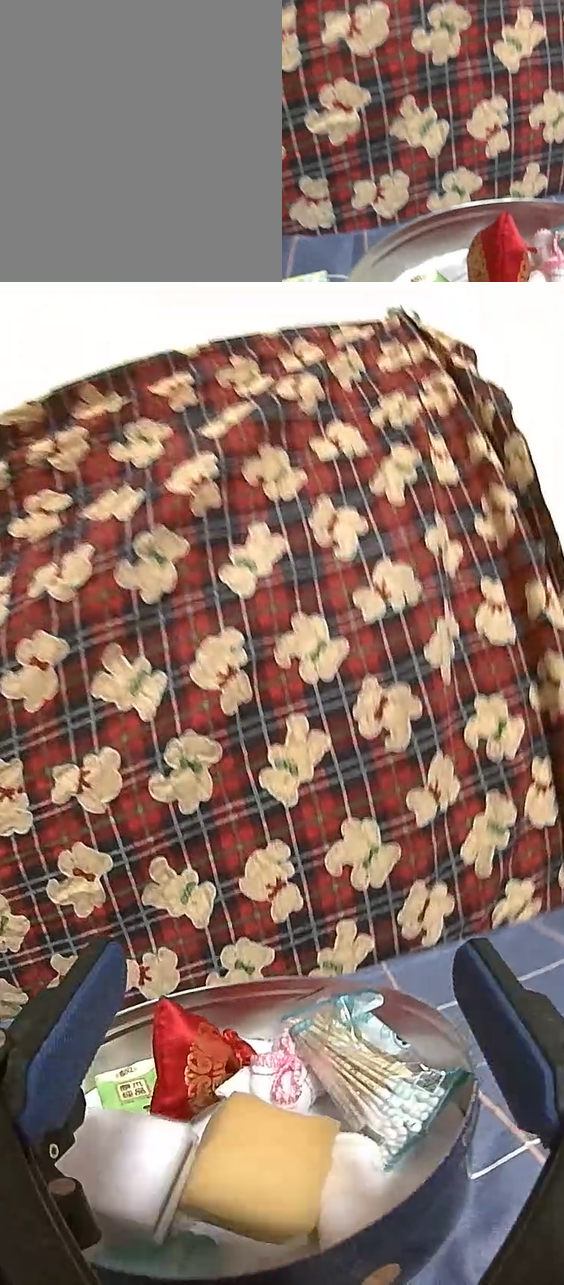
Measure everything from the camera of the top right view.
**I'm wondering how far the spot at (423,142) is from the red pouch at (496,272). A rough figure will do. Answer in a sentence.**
The distance separating the red pouch at (496,272) and the spot at (423,142) is roughly 0.23 m.

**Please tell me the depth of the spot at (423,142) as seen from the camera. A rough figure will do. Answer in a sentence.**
The spot at (423,142) appears at a camera distance of 0.41 m.

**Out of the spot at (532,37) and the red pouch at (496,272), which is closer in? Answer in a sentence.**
For the spot at (532,37) versus the red pouch at (496,272), closer to the camera is the red pouch at (496,272).

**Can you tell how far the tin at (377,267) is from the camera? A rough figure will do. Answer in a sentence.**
Looking through the camera, the tin at (377,267) is about 0.25 m away.

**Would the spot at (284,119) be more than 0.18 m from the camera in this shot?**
Yes

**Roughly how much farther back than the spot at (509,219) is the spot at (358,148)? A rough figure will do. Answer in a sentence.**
From the camera, the spot at (358,148) is more distant than the spot at (509,219) by 0.18 m.

